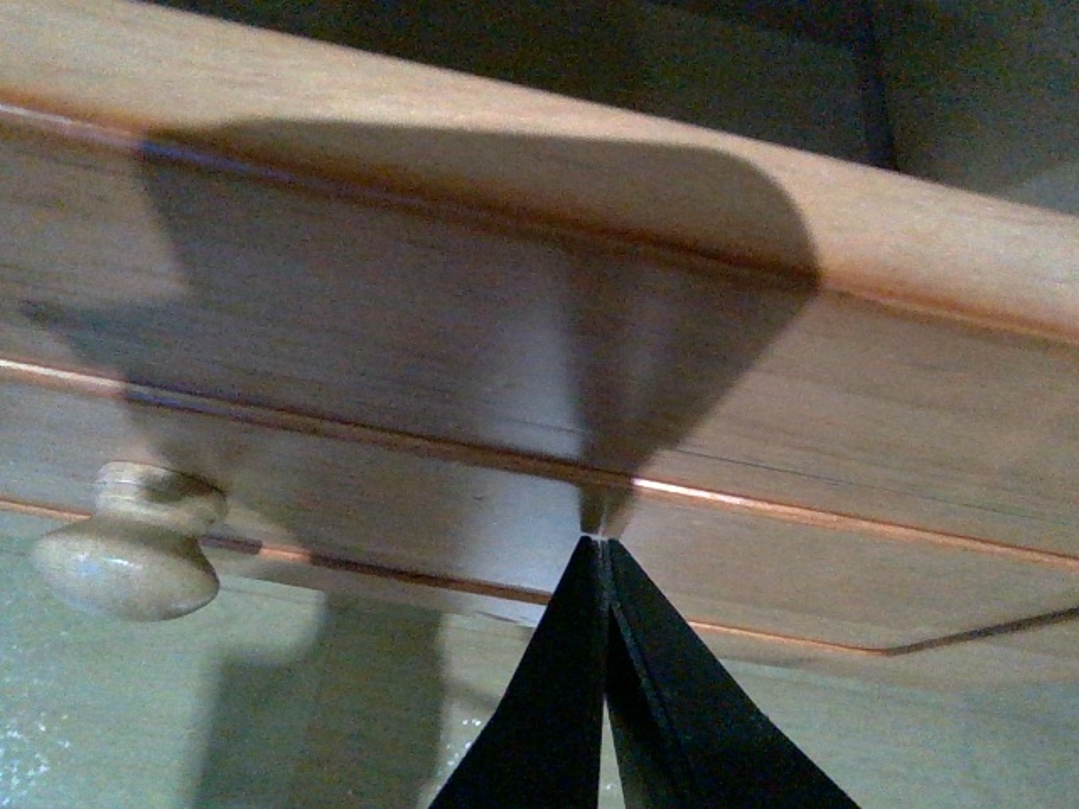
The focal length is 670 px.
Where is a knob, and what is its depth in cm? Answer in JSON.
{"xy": [127, 541], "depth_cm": 9.4}
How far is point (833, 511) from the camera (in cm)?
8.8
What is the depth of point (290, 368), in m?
0.069
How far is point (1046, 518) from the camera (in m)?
0.081
